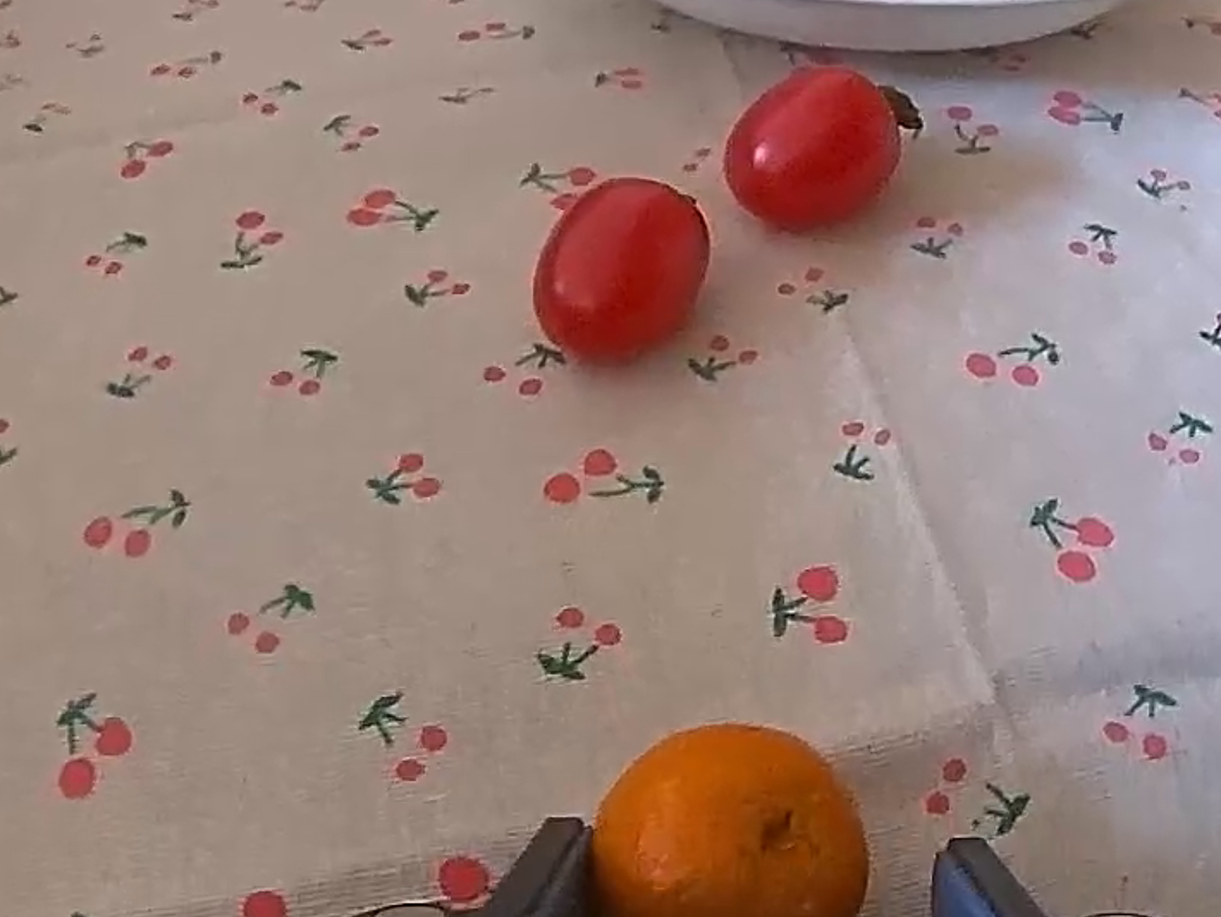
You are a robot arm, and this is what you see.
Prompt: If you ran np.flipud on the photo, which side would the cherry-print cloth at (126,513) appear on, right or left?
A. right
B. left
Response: B

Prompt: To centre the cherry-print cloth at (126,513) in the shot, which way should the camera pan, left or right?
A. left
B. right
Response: A

